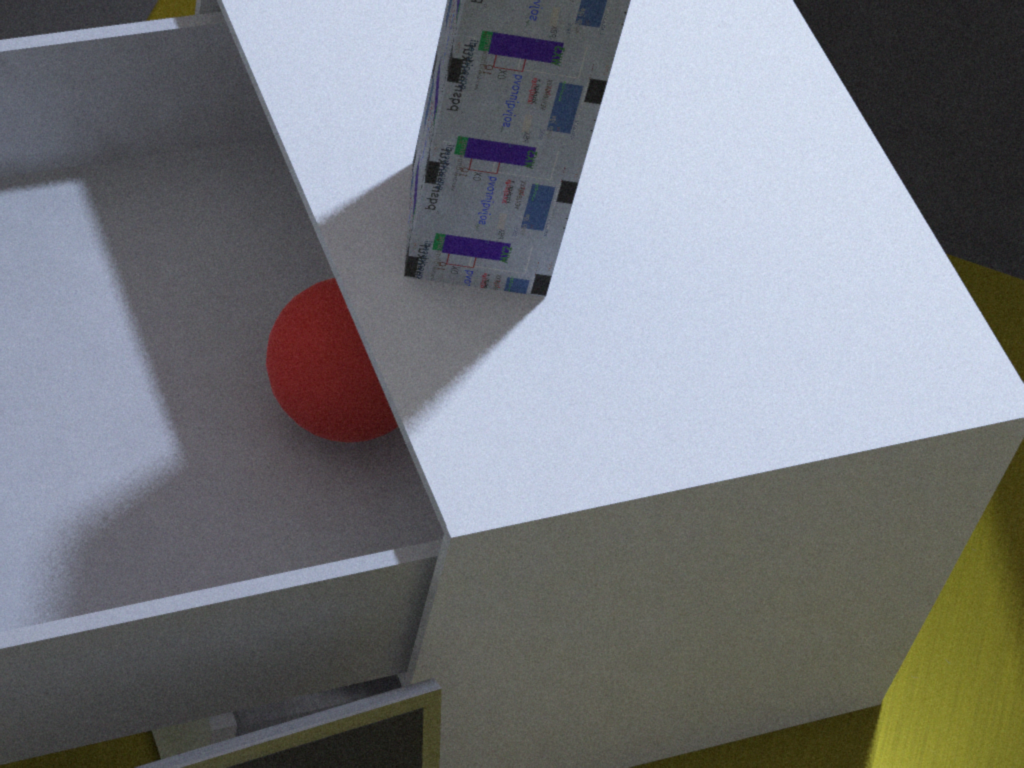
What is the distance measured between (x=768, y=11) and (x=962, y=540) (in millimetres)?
299

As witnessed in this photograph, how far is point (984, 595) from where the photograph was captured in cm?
148.5

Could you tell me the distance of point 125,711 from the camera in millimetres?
1160

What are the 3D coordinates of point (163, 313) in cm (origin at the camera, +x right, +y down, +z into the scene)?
(-17.9, -3.6, 133.3)

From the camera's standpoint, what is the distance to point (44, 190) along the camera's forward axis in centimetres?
137.1

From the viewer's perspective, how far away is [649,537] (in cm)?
118.5

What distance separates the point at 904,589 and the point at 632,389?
8.65 inches

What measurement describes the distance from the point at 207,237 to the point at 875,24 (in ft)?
2.205

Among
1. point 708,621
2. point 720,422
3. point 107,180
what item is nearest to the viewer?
point 720,422

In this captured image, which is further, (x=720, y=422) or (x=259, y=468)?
(x=259, y=468)

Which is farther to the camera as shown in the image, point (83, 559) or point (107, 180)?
point (107, 180)

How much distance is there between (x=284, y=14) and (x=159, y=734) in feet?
1.208

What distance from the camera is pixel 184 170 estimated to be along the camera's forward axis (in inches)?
55.02

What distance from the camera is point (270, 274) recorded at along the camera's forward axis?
1.362 m

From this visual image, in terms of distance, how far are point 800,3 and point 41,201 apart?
70.0 centimetres

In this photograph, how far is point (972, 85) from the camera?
1877 millimetres

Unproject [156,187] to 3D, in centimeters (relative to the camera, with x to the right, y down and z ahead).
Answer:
(-19.0, -10.5, 138.6)

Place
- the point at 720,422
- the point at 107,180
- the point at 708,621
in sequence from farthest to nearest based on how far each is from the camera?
the point at 107,180, the point at 708,621, the point at 720,422

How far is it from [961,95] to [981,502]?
67.1cm

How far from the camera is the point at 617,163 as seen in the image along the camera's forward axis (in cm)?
128.4

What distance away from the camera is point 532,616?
120.4 cm

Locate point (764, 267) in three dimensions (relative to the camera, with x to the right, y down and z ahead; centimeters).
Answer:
(12.2, -5.6, 125.7)
